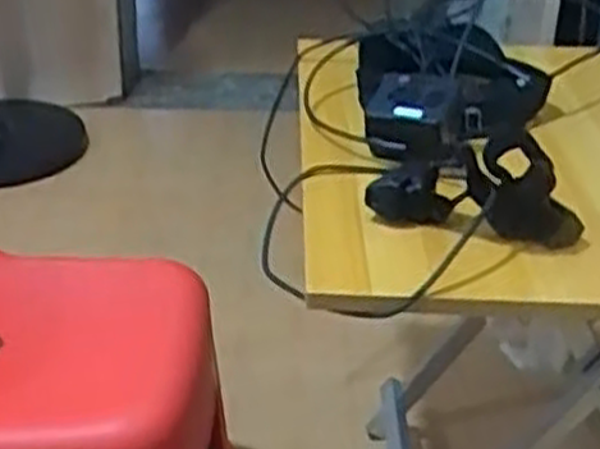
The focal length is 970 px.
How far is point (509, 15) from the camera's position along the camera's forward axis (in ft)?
7.40

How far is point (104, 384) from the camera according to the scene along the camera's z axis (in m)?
0.99

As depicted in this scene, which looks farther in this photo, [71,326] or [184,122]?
[184,122]

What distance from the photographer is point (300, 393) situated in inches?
60.89

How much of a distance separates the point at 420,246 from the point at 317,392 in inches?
29.49

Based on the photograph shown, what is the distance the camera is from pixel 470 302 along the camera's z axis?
0.72 m

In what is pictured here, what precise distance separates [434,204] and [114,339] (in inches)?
15.10

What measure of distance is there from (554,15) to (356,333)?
2.495 feet

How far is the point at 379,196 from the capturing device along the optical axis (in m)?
0.81

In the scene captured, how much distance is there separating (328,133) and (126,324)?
0.969 ft

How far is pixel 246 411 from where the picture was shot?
1.56m

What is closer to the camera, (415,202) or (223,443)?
(415,202)

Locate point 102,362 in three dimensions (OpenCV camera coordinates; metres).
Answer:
(-0.205, 0.144, 0.995)

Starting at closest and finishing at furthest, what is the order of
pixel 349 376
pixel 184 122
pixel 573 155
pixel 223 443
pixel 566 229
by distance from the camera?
1. pixel 566 229
2. pixel 573 155
3. pixel 223 443
4. pixel 349 376
5. pixel 184 122

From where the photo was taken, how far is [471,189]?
0.80m

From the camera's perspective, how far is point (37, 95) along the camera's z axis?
2579 millimetres

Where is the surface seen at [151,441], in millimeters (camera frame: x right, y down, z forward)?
(-130, 191, 840)

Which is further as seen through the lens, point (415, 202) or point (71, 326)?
point (71, 326)

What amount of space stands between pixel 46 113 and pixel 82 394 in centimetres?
153.3

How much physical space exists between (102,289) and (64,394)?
12.2cm

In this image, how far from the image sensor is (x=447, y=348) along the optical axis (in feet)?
4.14

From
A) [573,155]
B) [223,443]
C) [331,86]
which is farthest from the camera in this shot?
[223,443]

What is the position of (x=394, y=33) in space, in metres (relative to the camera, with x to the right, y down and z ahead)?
(0.103, -0.208, 1.071)
